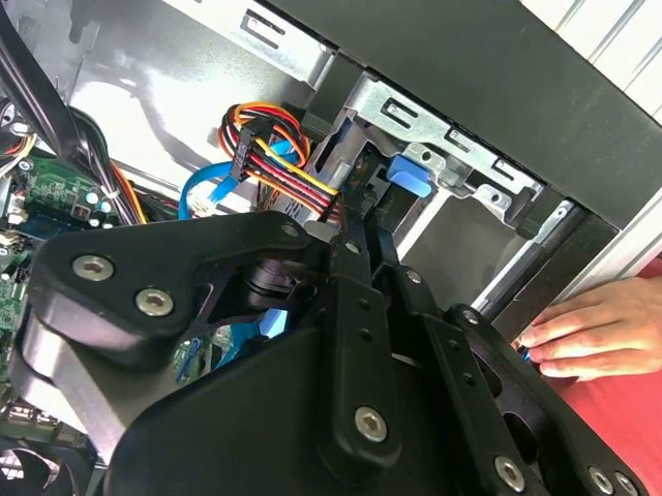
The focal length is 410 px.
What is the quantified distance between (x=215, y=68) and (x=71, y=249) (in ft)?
0.752

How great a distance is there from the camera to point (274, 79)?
276 mm

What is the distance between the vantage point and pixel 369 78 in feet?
0.403

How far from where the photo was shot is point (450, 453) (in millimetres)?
74

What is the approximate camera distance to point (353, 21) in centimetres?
11.0

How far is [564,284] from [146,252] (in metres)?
0.163

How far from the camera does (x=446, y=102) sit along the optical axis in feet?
0.411

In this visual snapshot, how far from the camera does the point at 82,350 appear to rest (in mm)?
69

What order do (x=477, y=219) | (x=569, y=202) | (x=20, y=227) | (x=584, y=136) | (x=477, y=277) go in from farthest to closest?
(x=20, y=227), (x=477, y=219), (x=477, y=277), (x=569, y=202), (x=584, y=136)

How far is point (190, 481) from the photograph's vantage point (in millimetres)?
52

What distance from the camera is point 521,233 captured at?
0.524 feet

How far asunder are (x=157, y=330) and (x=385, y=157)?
0.111m

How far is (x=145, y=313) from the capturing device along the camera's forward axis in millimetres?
69

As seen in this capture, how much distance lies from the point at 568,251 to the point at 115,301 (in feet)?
0.531

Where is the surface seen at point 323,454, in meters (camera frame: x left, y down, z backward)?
(0.001, 0.032, -0.063)

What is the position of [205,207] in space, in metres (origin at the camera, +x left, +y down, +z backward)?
(0.076, -0.023, -0.252)

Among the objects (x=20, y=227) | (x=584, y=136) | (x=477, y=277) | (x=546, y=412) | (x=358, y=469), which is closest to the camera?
(x=358, y=469)

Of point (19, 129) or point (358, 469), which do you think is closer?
point (358, 469)

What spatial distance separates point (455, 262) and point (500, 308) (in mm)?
44

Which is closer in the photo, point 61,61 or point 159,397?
point 159,397

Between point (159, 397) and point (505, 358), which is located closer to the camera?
point (159, 397)

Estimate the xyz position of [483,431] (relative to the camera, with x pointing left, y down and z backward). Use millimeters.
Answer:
(-28, 34, -73)

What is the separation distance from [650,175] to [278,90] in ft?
0.711
